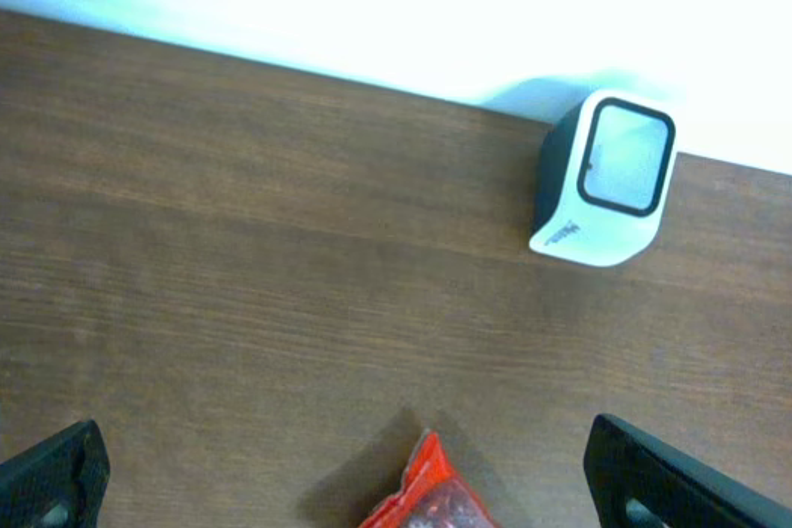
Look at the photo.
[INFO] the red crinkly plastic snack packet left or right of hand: Right
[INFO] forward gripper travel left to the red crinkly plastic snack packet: 15.3 cm
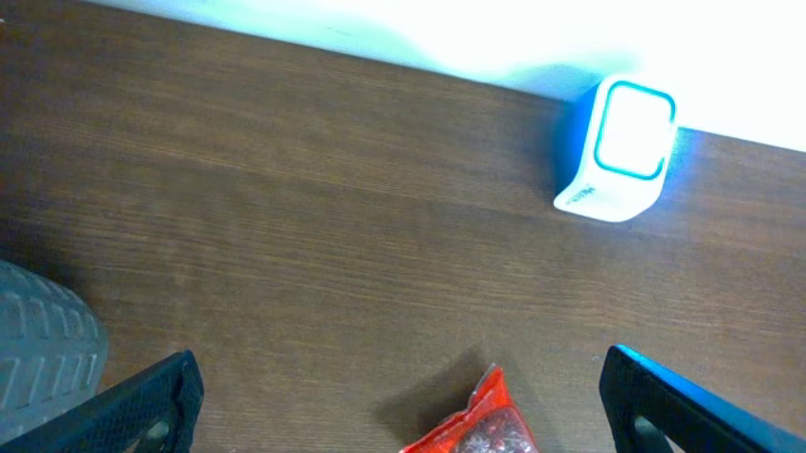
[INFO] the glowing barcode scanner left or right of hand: Right
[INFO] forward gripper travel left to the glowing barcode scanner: 31.6 cm
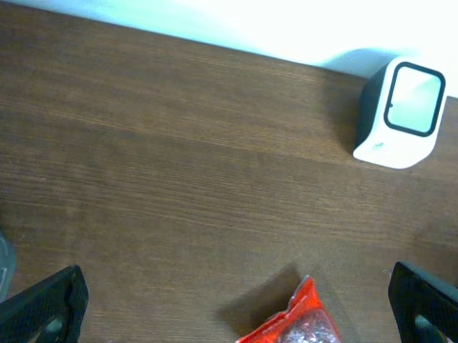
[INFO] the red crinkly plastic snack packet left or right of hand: Right
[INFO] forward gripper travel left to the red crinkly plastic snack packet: 15.4 cm
